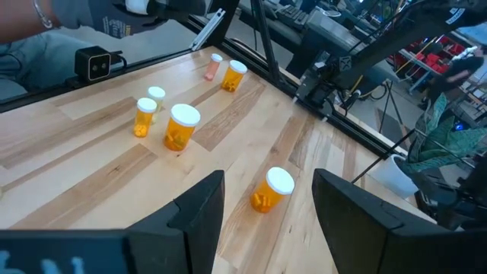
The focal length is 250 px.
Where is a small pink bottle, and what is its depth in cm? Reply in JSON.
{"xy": [217, 59], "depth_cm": 58.9}
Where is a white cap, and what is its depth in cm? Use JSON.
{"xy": [185, 114], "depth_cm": 37.0}
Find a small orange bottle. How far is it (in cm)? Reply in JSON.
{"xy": [276, 186], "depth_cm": 35.3}
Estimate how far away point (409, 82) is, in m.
4.460
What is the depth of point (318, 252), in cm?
38.6
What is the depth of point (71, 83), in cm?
39.5
